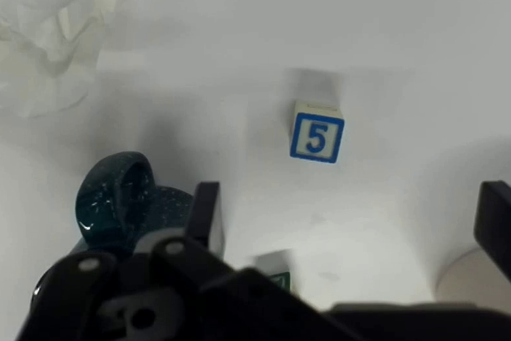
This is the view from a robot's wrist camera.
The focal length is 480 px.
[request] Can you estimate how wide the block at [318, 118] actually is? Tell me briefly.
[reply] Somewhere near 1.2 in.
[request] What's the distance to the block at [318, 118] from the camera position? Tell me briefly.
[reply] Roughly 11.8 in from the viewpoint.
